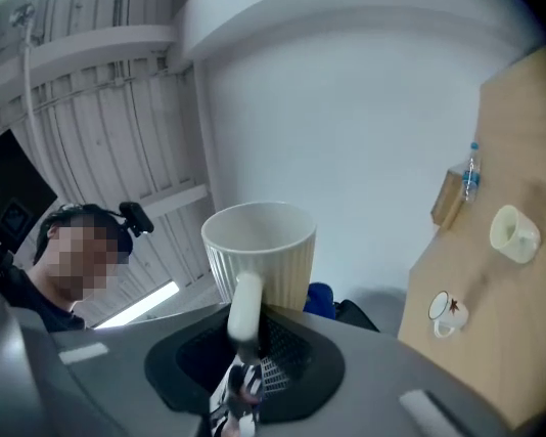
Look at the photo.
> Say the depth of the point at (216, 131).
128.5 cm
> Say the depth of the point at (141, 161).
120.8 cm
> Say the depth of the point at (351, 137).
70.8 cm
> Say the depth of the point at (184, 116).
129.5 cm
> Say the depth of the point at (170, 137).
134.5 cm
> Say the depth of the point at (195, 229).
206.2 cm
